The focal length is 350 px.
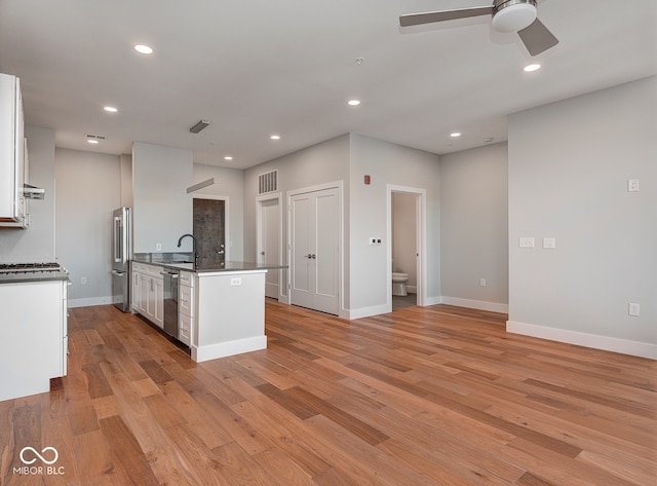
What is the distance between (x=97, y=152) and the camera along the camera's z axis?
21.4 feet

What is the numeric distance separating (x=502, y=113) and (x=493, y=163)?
1.51 meters

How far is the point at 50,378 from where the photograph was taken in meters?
2.91

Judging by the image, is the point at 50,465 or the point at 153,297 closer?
the point at 50,465

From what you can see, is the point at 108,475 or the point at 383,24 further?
the point at 383,24

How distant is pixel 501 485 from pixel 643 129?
12.6 ft

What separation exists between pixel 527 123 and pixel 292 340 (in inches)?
157

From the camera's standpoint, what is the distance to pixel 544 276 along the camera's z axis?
4312mm

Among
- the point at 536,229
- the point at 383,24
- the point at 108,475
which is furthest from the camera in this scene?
the point at 536,229

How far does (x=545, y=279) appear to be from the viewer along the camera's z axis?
4305 millimetres

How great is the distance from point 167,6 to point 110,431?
9.34ft

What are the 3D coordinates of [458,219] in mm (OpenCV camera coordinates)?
(2378, -432, 6477)

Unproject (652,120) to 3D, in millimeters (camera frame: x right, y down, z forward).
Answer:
(3277, -1236, 3578)

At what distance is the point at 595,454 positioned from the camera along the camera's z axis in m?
1.97

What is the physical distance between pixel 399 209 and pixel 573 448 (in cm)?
649

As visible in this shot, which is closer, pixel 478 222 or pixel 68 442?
pixel 68 442

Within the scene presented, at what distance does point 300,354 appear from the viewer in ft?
12.1

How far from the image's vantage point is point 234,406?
8.33ft

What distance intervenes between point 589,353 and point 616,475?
232 cm

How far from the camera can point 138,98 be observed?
4.07m

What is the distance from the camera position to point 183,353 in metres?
3.74

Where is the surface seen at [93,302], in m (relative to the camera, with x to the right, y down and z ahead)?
(-4.24, 1.08, 6.39)

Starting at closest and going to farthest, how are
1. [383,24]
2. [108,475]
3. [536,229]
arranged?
[108,475]
[383,24]
[536,229]
